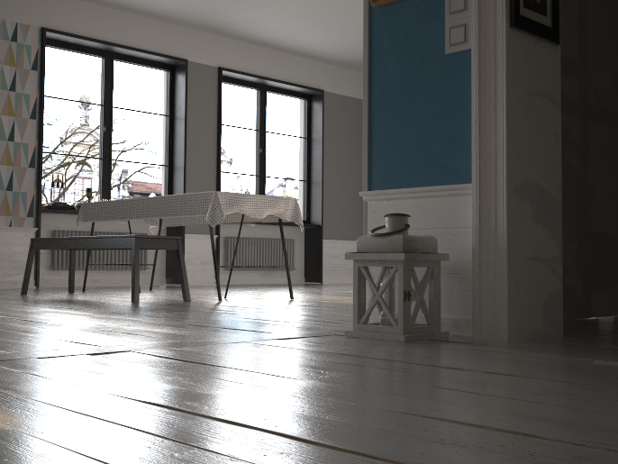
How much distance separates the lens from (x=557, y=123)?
328 centimetres

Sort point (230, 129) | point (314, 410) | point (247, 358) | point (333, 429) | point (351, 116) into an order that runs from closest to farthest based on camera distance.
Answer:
point (333, 429), point (314, 410), point (247, 358), point (351, 116), point (230, 129)

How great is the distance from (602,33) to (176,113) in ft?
18.5

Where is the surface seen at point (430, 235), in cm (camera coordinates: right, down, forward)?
(49, 1, 326)

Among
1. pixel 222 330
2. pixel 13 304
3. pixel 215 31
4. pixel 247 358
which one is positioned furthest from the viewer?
pixel 215 31

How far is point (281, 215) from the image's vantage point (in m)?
6.14

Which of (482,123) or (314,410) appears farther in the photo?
(482,123)

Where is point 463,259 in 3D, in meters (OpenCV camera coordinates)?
(0.60, 0.10, 3.14)

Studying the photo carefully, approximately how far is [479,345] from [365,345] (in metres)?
0.41

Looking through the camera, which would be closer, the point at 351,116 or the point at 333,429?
the point at 333,429

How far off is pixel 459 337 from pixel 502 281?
11.3 inches

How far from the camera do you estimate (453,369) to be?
86.3 inches

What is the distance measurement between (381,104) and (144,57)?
603 centimetres

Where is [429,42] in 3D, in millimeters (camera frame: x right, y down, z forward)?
(493, -778, 3292)

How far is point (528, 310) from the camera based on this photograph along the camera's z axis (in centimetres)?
308

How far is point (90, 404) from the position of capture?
1566 millimetres

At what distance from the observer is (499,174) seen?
3.01 meters

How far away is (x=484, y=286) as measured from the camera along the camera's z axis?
3.03m

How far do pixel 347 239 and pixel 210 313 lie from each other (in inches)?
269

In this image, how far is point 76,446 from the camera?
1.21m

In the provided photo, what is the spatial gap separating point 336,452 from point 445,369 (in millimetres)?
1034

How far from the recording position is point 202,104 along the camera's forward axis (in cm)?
934

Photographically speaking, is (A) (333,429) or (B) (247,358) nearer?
(A) (333,429)
